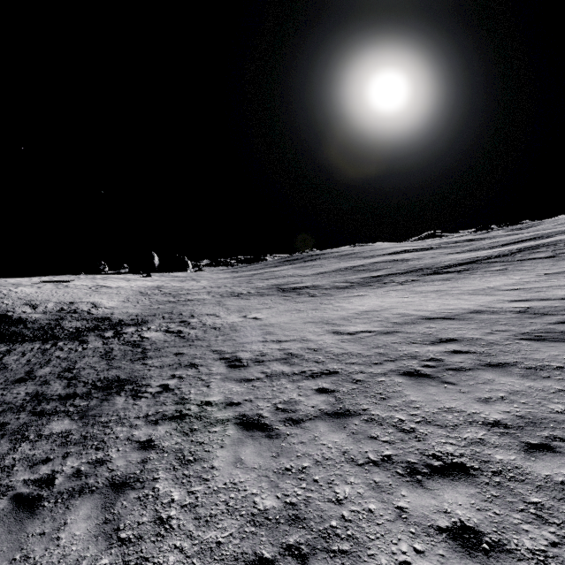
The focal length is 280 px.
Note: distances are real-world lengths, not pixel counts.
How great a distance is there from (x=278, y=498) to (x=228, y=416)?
279cm

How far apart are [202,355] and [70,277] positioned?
67.9m

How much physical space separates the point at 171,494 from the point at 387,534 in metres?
3.23

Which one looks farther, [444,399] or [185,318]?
[185,318]

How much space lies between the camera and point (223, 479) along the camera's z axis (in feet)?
15.0

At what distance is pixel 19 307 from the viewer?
29965 mm

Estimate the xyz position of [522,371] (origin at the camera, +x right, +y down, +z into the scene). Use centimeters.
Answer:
(537, 202, 634)

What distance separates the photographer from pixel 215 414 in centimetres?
677

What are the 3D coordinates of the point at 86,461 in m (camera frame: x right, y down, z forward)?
(-4.05, 3.72, 5.82)

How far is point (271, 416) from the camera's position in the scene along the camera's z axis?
6.22m

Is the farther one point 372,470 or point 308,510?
point 372,470

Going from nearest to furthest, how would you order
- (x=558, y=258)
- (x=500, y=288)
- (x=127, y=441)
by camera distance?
1. (x=127, y=441)
2. (x=500, y=288)
3. (x=558, y=258)

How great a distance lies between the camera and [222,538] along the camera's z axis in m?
3.55

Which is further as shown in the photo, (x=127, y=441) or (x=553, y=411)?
(x=127, y=441)

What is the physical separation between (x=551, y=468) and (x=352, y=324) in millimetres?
9244

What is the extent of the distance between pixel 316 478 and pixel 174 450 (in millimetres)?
3030

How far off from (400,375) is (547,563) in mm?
4473

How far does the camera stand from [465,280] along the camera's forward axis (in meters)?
19.5

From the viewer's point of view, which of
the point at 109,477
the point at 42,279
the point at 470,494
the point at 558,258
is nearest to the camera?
the point at 470,494

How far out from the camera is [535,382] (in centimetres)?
582

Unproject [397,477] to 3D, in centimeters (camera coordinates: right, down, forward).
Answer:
(163, 278, 401)

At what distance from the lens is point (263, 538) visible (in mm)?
3449

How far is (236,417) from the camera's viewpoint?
644 centimetres
